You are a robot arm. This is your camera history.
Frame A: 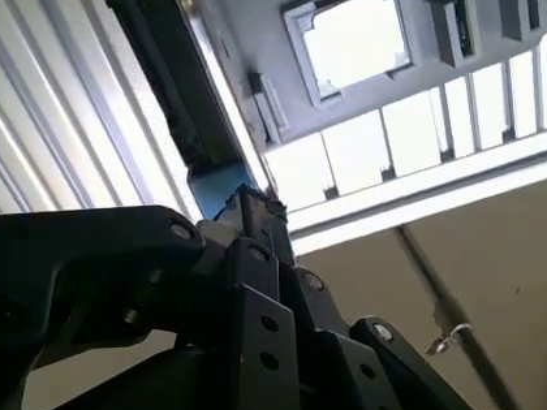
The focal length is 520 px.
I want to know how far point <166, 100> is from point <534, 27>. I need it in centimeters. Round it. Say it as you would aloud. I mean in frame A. Twenty-two centimetres
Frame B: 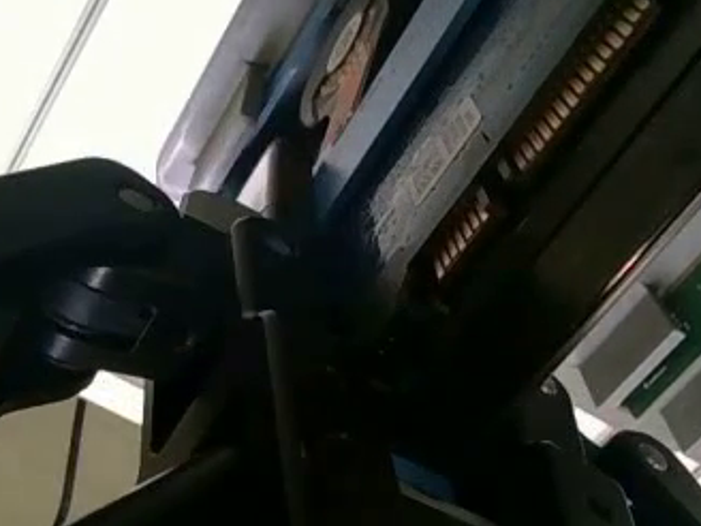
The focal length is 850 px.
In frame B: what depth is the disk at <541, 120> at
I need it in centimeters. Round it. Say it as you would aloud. Ten centimetres
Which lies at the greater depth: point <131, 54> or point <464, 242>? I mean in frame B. Point <131, 54>
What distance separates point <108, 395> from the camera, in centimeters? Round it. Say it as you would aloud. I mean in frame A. Seven centimetres
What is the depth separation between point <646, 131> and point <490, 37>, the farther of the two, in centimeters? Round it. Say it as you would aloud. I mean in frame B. Two centimetres
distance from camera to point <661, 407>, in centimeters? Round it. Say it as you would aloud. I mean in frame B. Twenty-eight centimetres
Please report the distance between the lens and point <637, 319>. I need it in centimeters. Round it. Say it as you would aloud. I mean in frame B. Twenty-five centimetres
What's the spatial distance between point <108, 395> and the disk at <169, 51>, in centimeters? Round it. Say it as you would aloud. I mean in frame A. Eleven centimetres
